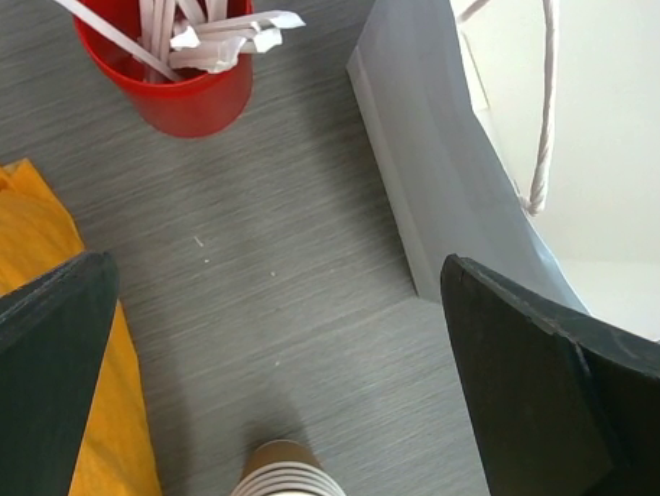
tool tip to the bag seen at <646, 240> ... 29 centimetres
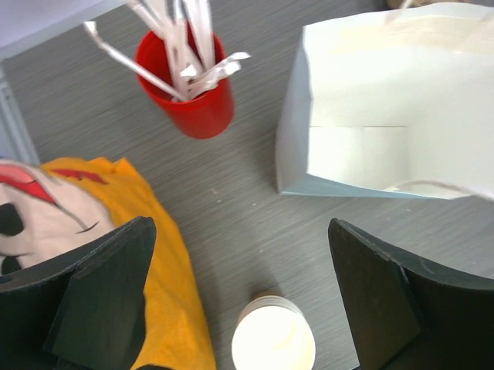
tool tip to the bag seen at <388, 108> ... 35 centimetres
